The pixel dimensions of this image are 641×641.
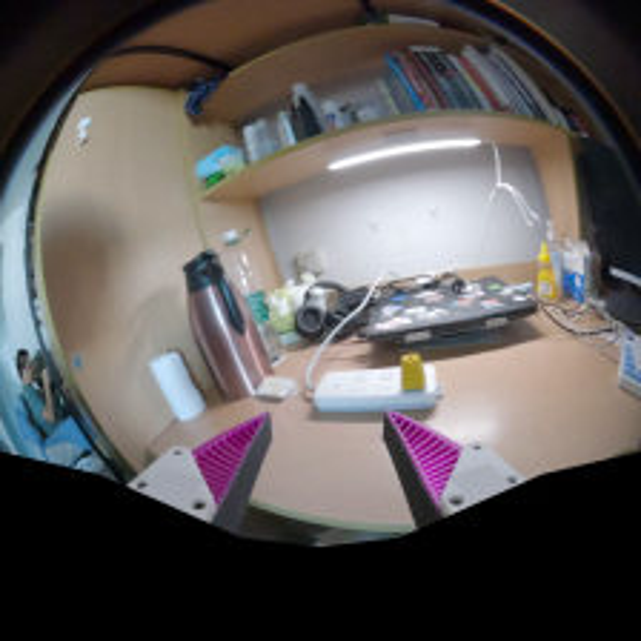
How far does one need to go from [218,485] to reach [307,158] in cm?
61.8

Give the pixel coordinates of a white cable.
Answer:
[321, 350]

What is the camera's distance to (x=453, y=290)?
0.495 m

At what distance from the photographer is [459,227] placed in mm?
714

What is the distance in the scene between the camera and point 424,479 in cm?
7.9

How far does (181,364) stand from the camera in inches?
16.42

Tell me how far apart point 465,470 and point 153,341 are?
52.0cm

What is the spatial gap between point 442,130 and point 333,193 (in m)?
0.478

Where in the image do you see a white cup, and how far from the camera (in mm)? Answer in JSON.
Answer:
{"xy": [178, 379], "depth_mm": 402}

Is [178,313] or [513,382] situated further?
[178,313]

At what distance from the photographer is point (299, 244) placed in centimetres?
91.4

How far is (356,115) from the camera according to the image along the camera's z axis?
1.395 ft

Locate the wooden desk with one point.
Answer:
(530, 402)

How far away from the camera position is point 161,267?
454mm

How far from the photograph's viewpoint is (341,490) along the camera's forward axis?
220mm

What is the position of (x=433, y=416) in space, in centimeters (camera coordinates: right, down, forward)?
(14.6, 12.6, 28.5)

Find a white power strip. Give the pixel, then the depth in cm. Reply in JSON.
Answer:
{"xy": [364, 390], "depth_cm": 33.9}

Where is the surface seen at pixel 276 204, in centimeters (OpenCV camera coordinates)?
(-17.2, -44.1, 88.0)

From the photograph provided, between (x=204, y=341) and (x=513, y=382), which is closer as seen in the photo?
(x=513, y=382)

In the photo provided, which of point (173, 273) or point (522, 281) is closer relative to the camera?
point (173, 273)

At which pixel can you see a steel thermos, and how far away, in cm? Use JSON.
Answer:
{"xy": [221, 327], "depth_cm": 42.2}

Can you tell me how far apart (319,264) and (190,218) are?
493 millimetres

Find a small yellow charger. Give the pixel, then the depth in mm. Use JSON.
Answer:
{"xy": [413, 370], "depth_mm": 297}
